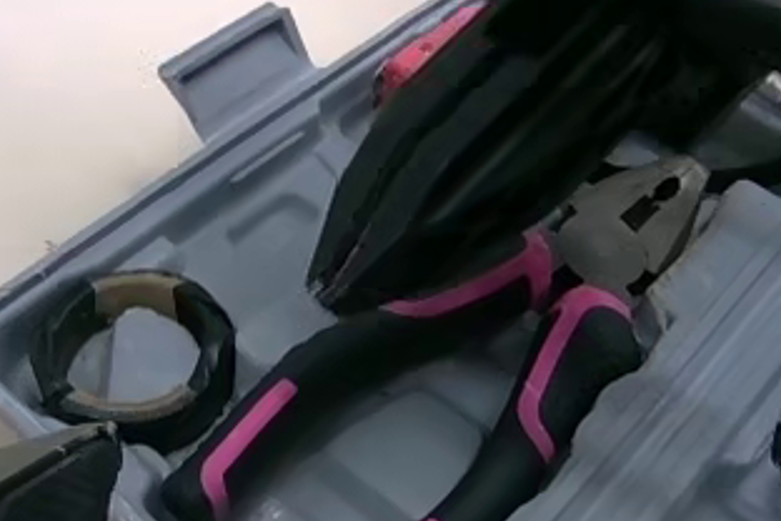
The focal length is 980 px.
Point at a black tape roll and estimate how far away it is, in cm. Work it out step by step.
Location: (181, 417)
Endpoints: (46, 323), (232, 385)
Size in pixels = sqrt((232 - 46)**2 + (385 - 323)**2) = 196 px
Real size ~ 4.4 cm
Distance from the camera = focal length * real size / size in pixels = 980 * 4.4 / 196 = 22.0 cm
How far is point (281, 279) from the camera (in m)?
0.229
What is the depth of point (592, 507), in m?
0.190
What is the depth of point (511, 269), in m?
0.216
